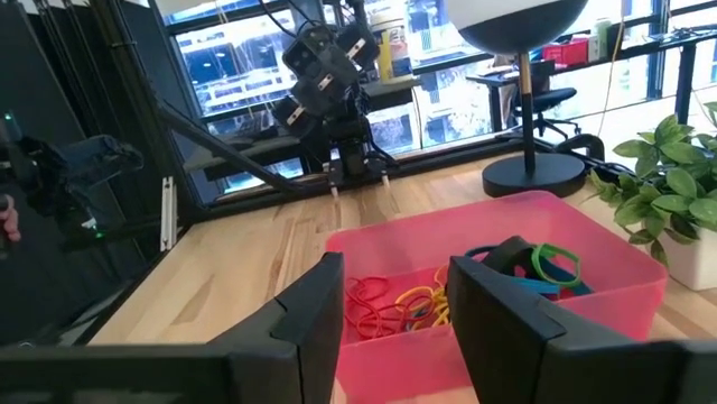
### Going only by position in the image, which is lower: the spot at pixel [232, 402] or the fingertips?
The spot at pixel [232, 402]

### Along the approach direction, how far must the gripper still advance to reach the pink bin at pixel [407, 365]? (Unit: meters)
0.108 m

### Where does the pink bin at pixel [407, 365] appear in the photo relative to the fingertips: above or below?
Below

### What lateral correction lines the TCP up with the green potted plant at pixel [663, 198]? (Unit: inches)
8.7 in right

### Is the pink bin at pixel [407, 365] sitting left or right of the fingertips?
Right

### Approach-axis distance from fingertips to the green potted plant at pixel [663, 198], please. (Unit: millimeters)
167 mm

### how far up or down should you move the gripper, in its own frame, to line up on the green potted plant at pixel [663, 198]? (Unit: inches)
1.5 in down

